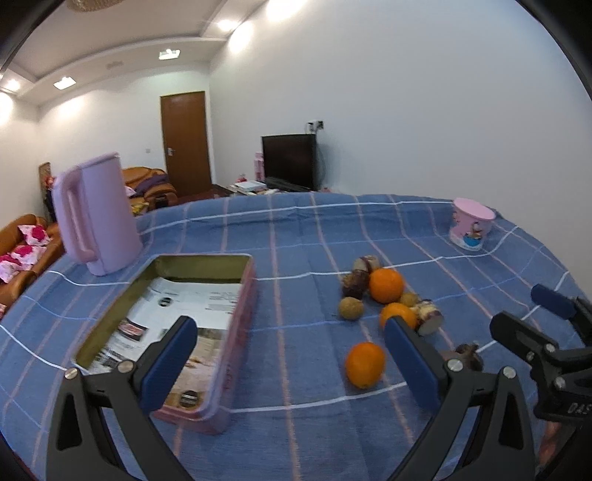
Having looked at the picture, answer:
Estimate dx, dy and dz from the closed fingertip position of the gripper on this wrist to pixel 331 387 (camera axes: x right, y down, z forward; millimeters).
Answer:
(35, 78, 33)

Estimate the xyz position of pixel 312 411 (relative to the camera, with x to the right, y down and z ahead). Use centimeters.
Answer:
(1.8, 12.4, 14.5)

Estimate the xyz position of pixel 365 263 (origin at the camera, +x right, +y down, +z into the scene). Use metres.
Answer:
(0.099, 0.013, 0.286)

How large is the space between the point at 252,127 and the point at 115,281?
2632 millimetres

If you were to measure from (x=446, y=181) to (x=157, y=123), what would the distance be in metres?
4.31

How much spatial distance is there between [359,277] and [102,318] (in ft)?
0.96

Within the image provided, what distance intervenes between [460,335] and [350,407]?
155 millimetres

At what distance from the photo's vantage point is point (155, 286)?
0.28 metres

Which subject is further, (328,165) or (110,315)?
(328,165)

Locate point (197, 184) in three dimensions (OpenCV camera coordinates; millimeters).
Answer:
(-1793, -1331, 4019)

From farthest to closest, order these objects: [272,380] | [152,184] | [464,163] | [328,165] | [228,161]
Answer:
[228,161]
[152,184]
[328,165]
[464,163]
[272,380]

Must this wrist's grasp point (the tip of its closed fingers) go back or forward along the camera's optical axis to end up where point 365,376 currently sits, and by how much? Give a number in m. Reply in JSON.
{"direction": "forward", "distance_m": 0.022}

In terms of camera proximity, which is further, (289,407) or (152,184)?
(152,184)

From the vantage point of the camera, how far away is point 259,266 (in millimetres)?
338

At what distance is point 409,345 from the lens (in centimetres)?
7.8

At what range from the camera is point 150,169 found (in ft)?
10.24

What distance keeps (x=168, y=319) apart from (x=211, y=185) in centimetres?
444.3

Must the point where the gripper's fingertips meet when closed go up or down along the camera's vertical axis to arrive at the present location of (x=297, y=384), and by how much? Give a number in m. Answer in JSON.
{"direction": "down", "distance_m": 0.077}

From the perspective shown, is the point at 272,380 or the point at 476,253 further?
the point at 476,253

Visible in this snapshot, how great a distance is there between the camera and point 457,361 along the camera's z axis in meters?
0.06

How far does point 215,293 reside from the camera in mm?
281

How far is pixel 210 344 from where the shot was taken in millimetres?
208

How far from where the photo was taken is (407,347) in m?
0.08

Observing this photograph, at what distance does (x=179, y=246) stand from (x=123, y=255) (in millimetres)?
118

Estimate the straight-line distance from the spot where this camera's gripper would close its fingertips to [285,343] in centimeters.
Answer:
9.8

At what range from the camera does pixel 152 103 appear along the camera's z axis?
111.51 inches

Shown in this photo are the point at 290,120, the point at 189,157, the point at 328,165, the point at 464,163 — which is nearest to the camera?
the point at 464,163
